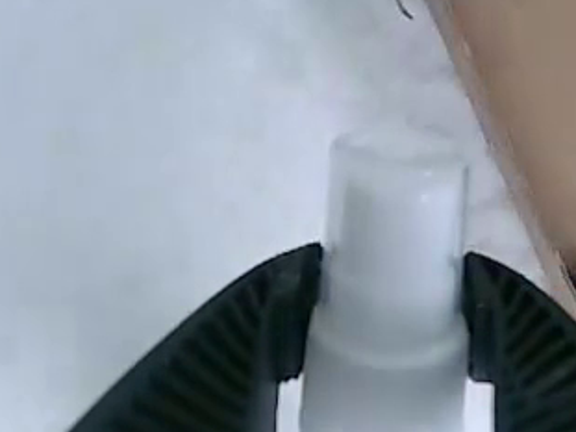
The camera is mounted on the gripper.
Where along the depth axis is the surface at (371, 97), counting from the camera?
1: 14.0 centimeters
2: 26.7 centimeters
2
how far away is the surface at (130, 158) from the camera in this shot
1: 57.8 centimeters
2: 27.5 centimeters
2
Find the distance between the surface at (262, 43) and the camera.
1: 26.6 centimeters
2: 46.1 centimeters
3: 138.4 centimeters
4: 79.9 centimeters
1
I'm trying to tell which is farther from the camera, the surface at (243, 421) or the surface at (117, 262).
1: the surface at (243, 421)
2: the surface at (117, 262)
2
how about the surface at (441, 99), is it farther than 10 centimeters from the camera
1: Yes
2: No
1
Range to the surface at (39, 151)?
1: 114.9 centimeters
2: 56.3 centimeters
3: 27.6 centimeters
3
